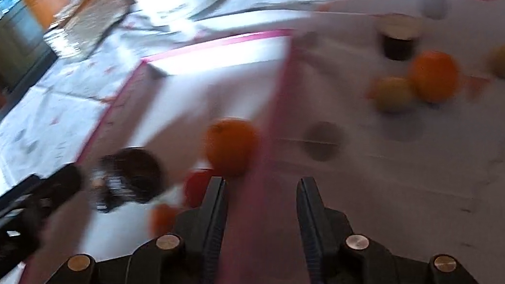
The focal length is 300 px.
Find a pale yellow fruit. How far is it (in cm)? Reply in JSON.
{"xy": [392, 95], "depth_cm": 19.1}
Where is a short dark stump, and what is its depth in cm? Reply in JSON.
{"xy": [399, 37], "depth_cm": 21.8}
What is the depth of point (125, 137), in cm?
28.3
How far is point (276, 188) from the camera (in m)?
0.187
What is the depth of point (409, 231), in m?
0.141
